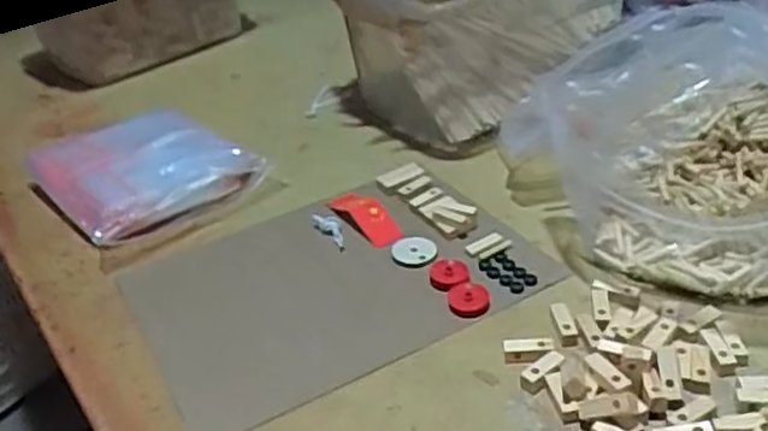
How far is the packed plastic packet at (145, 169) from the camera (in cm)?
69.2
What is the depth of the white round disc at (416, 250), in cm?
57.4
